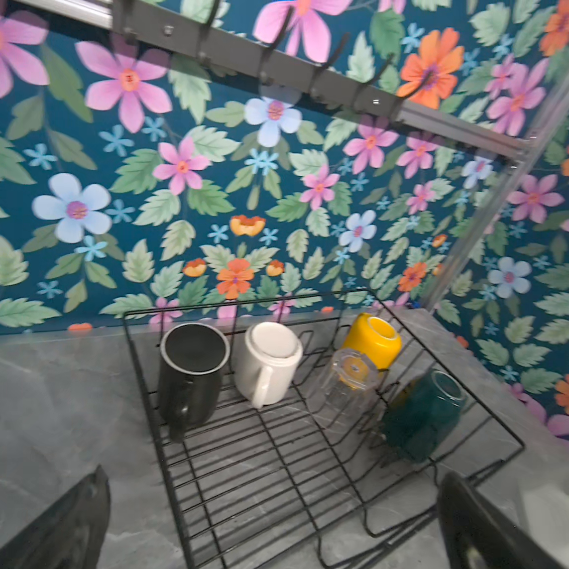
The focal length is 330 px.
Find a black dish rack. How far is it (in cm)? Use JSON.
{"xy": [288, 476], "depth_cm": 43.3}
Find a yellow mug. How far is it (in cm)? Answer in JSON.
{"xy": [375, 339], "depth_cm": 51.1}
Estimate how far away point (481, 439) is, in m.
0.59
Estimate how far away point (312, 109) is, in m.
0.50
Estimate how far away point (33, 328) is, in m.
0.51
